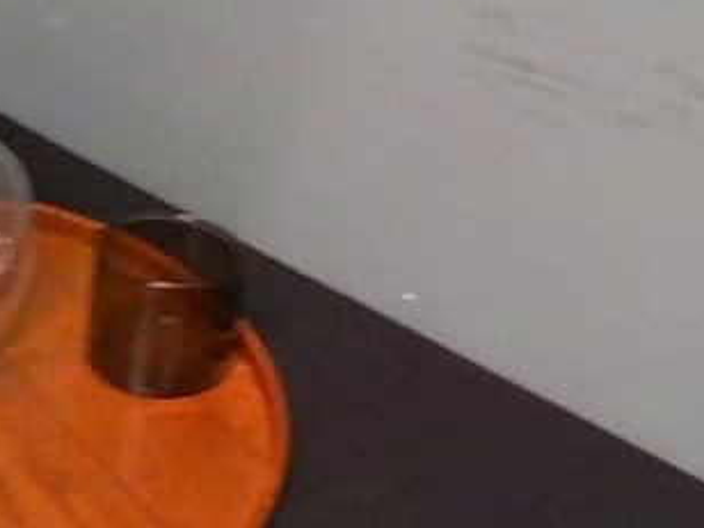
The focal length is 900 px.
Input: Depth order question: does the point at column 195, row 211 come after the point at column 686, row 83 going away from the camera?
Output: Yes.
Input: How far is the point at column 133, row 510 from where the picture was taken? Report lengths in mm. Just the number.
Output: 348
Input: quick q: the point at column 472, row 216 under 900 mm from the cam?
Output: Yes.
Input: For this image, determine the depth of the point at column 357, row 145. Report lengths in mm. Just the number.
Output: 520
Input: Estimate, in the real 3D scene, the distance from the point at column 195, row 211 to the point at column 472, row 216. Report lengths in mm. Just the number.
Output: 198
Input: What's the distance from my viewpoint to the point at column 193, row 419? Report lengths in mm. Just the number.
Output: 402
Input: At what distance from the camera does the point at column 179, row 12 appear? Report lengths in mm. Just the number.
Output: 566
